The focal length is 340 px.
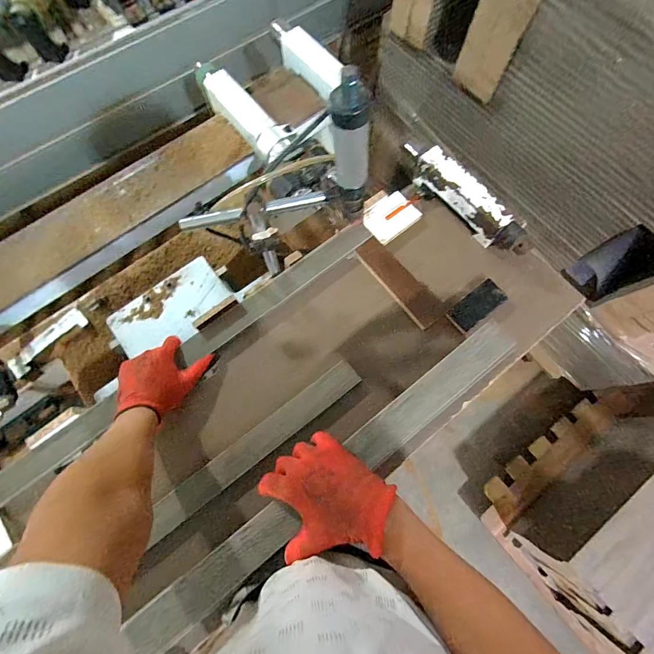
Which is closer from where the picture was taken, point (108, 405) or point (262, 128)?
point (108, 405)

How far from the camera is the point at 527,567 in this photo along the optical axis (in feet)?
3.557

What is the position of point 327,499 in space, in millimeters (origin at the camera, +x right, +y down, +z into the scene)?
(0, 181, 360)

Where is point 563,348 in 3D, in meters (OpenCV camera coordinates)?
(0.805, 0.072, 1.174)

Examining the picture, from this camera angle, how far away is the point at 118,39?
0.891 metres

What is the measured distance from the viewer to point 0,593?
0.171 m

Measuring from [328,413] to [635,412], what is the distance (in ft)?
3.828

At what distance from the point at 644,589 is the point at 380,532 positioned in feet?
4.235

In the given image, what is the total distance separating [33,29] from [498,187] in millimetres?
1259

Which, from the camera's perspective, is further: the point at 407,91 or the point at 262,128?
the point at 407,91

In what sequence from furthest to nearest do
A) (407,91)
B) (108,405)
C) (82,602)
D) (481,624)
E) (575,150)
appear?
1. (407,91)
2. (575,150)
3. (108,405)
4. (481,624)
5. (82,602)

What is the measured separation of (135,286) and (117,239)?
23.4cm

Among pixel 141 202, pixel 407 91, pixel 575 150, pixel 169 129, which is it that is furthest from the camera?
pixel 169 129

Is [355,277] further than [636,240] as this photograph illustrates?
No

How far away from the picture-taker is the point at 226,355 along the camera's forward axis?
0.582m

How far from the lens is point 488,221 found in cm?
60.7

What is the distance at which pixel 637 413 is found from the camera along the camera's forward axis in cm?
112.7

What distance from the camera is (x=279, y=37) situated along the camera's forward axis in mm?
795

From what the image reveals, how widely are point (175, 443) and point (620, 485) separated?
4.354 feet

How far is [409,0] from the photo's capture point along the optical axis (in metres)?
0.886

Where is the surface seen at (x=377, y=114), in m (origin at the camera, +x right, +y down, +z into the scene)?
(0.175, -0.738, 1.197)

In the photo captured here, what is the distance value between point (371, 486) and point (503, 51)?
0.973 metres

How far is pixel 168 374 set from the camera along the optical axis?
1.763 ft
